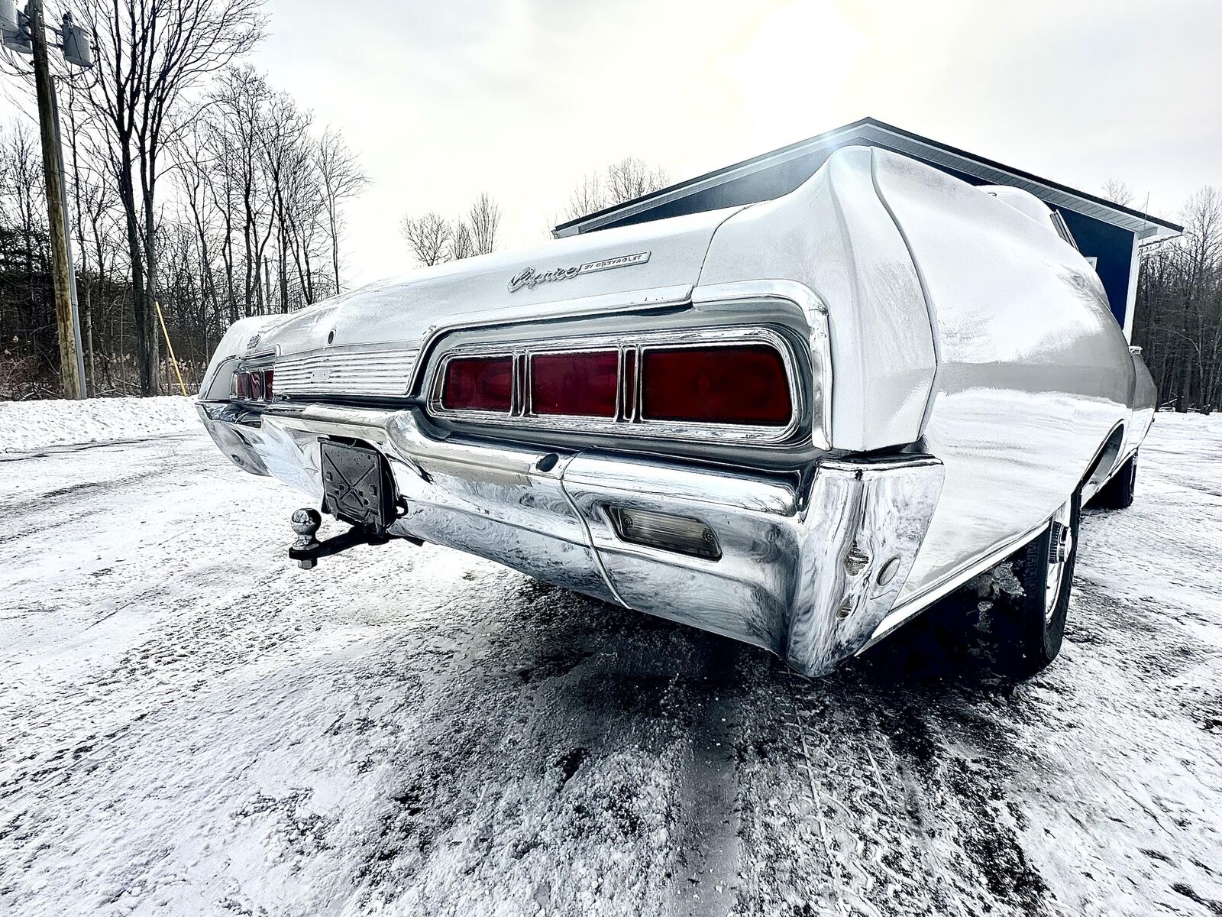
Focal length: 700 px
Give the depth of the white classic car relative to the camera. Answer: 2.34 meters
